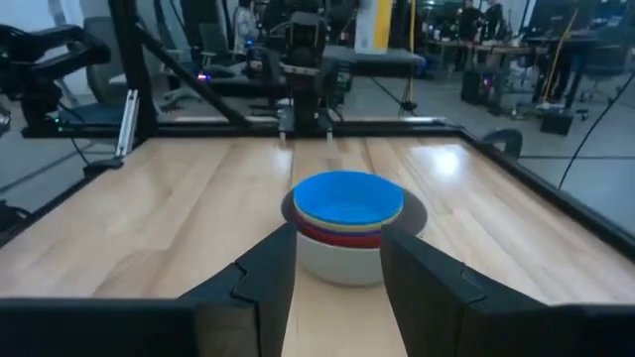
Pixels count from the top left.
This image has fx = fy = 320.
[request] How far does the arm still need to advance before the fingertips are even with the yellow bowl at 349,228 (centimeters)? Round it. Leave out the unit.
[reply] 18
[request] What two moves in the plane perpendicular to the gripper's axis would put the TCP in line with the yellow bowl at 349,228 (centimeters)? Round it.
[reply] 2 to the right, 10 down
